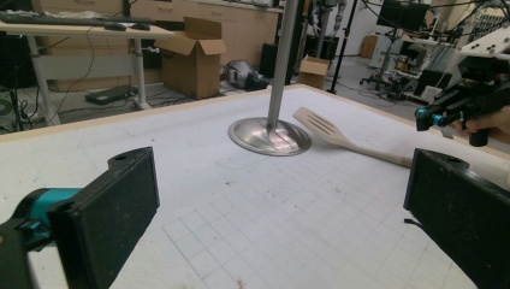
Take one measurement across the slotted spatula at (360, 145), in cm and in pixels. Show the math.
Physical span ≈ 20.5 cm
Edge pixels: (294, 114), (405, 167)
Apparent span = √((405 − 294)² + (167 − 114)²) = 123 px
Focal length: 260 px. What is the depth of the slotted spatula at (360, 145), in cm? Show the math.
Depth = focal length × physical span ÷ apparent span = 260 × 20.5 ÷ 123 = 43.3 cm
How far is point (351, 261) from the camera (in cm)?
24.9
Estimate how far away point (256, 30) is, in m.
3.035
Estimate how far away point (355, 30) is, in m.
4.167
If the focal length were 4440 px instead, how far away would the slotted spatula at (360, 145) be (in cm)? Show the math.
Depth = focal length × physical span ÷ apparent span = 4440 × 20.5 ÷ 123 = 740.0 cm
